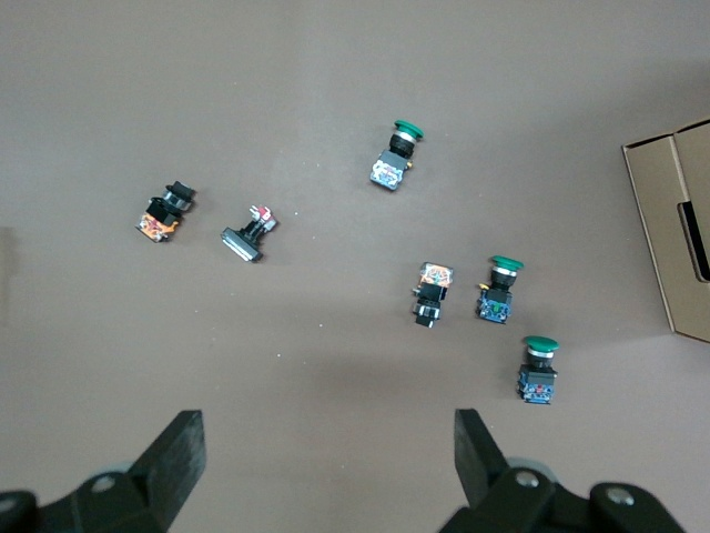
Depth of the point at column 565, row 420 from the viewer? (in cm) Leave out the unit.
54.4
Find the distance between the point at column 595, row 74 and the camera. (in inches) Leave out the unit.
20.0
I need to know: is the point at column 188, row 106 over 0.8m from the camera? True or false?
false
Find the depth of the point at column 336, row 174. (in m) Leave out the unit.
0.533
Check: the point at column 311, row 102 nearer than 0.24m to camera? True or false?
false
